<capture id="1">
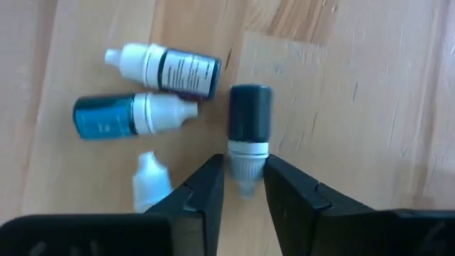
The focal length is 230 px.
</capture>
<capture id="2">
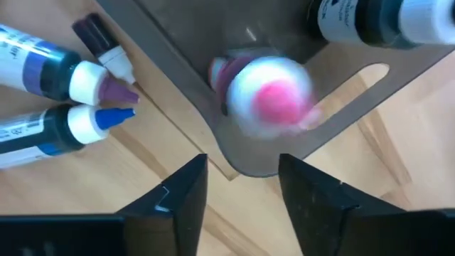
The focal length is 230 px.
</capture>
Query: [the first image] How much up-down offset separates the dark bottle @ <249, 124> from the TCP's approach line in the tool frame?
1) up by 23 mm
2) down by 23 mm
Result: 1
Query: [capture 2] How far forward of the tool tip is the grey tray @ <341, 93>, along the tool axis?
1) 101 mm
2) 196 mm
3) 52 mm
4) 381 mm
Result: 1
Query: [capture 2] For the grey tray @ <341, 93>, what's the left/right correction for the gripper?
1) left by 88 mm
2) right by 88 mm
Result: 2
